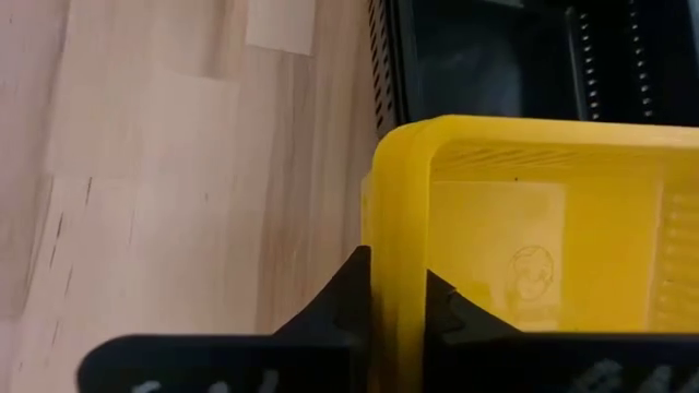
Question: Compute the depth of the point at [59, 257] in camera coordinates. In centimeters, please.
Answer: approximately 17.9 cm

Question: quick q: the point at [499, 76] farther from cam than the point at [123, 167]? Answer yes or no.
Answer: yes

Question: Depth to the point at [427, 341], please. In centimeters, please.
Answer: approximately 6.2 cm

Question: Along the viewing direction, how far away is the point at [483, 243]? In centimeters, please.
Answer: approximately 14.1 cm

Question: For my depth test, please say which of the point at [303, 119] and the point at [578, 223] is the farther object.
Answer: the point at [303, 119]

